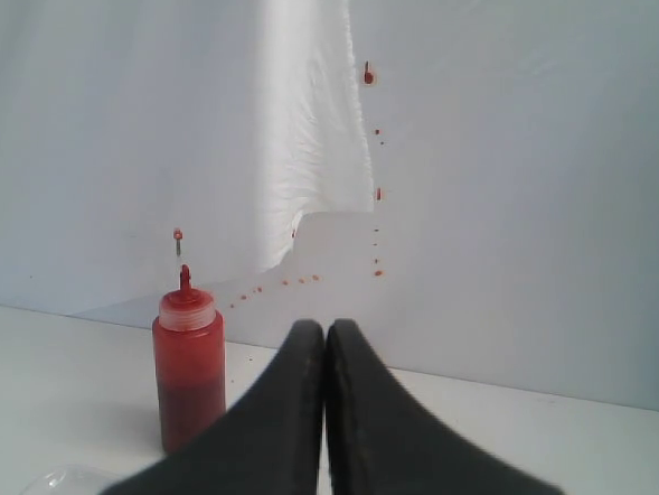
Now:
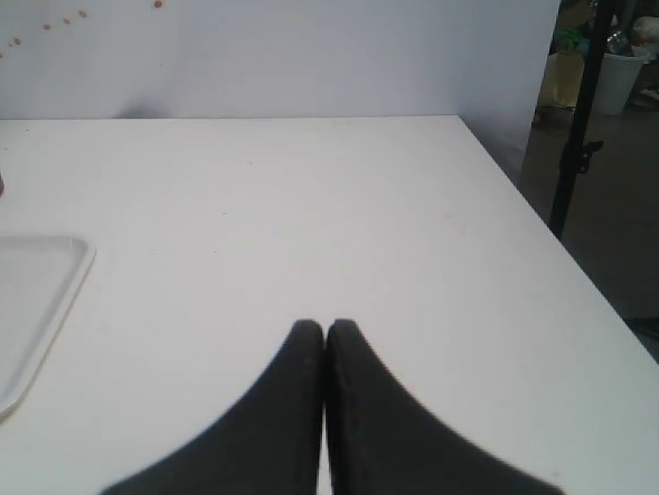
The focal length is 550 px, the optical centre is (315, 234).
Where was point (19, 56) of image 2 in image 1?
[259, 300]
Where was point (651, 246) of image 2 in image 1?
out of view
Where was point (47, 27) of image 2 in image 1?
[285, 283]
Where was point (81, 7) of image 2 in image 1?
[315, 272]
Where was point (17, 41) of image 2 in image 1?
[259, 290]
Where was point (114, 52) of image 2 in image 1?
[334, 306]
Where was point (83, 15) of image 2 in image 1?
[315, 278]
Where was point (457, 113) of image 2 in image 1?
out of view
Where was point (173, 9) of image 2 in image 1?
[393, 278]
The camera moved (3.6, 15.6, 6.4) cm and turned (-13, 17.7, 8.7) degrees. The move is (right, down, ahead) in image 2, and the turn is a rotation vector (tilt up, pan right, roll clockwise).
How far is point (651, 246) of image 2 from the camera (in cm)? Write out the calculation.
Match in image 1: out of view, so can't triangulate
Depth ≈ 191.8 cm
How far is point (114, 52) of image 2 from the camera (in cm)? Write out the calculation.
Match in image 1: (334, 306)
Lens distortion: small
Corrected for the turn = (334, 306) rotated by (13, -17.7, -8.7) degrees = (162, 190)
Disparity in y = 190 - 52 = 138 px
Pixels from centre = 190 - 234 = -44 px
Depth = (focal length × move down - pixels from centre × move ahead) / disparity = (550 × 15.6 - (-44) × 6.4) / 138 = (8580 - (-281.6)) / 138 = 8861.6 / 138 = 64.2 cm
